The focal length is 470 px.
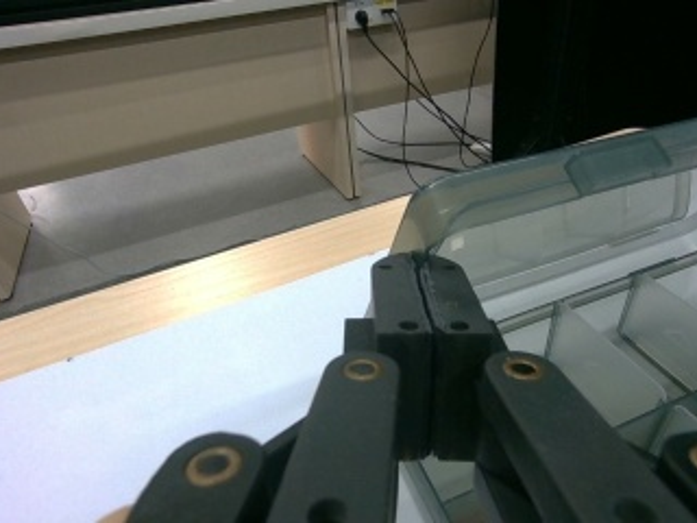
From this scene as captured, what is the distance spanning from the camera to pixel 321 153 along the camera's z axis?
195.0 centimetres

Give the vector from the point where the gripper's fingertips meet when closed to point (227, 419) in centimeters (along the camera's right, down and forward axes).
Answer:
(-7.5, 7.0, 12.3)

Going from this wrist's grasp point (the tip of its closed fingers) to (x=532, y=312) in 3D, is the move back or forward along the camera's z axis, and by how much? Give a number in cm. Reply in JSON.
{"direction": "forward", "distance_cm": 10.3}

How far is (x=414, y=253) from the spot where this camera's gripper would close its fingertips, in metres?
0.015

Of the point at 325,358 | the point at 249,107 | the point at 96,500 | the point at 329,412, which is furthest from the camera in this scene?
the point at 249,107

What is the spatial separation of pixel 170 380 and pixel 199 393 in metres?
0.021

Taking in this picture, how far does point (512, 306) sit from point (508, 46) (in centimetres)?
120.8

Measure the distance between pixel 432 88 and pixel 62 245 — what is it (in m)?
1.436

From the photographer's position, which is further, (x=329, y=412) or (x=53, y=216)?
(x=53, y=216)

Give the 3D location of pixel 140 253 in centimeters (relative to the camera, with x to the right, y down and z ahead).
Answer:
(-70.0, -2.6, 163.3)

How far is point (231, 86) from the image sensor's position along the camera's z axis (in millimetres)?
1442

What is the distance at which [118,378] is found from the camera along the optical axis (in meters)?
0.268

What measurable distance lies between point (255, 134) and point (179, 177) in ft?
2.366

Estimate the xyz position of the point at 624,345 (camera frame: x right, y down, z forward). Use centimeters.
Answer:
(14.6, 4.4, 24.1)

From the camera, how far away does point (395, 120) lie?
2395mm

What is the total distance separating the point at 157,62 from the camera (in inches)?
52.19

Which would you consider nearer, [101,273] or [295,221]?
[101,273]

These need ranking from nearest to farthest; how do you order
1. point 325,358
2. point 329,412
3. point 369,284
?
point 329,412
point 325,358
point 369,284

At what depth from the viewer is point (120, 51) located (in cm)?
127.5

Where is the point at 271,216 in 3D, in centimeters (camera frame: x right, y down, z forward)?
(-28.2, -16.5, 176.5)

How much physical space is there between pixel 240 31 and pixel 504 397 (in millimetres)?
1508

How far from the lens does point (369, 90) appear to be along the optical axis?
1.608m

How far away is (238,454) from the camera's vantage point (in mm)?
58

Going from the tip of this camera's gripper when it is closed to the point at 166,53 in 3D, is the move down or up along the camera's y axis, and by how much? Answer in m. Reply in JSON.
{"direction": "up", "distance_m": 0.580}

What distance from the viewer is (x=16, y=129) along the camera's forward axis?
1.273 metres

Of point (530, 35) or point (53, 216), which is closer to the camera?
point (530, 35)

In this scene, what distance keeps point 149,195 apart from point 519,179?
82.98 inches
